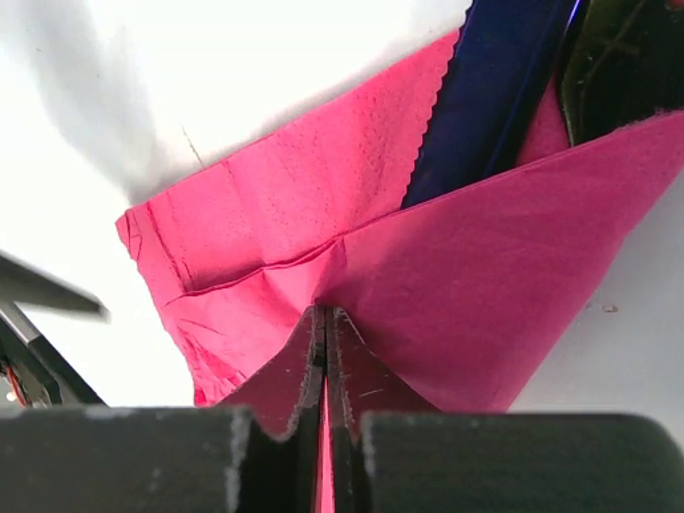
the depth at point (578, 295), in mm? approx. 99 millimeters
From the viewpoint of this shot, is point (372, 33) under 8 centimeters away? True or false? false
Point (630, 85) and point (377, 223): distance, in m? approx. 0.058 meters
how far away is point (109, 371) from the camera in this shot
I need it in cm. approx. 31.1 centimeters
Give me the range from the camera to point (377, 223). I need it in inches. approx. 4.8 inches
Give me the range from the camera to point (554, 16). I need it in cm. approx. 8.3 centimeters
